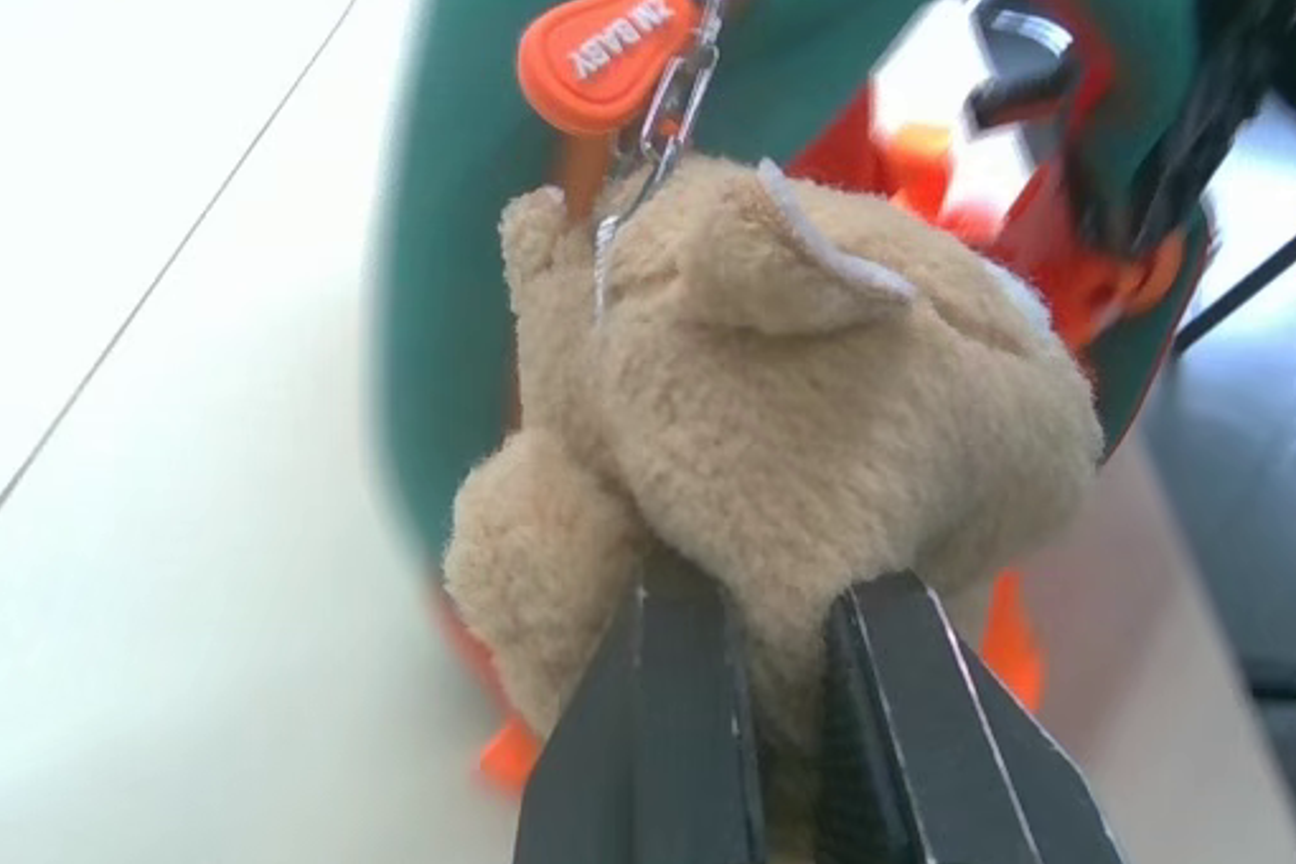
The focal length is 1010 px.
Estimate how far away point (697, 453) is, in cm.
8.3
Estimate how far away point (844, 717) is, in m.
0.072
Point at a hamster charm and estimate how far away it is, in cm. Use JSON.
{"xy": [799, 412], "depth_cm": 8.4}
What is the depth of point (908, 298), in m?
0.090
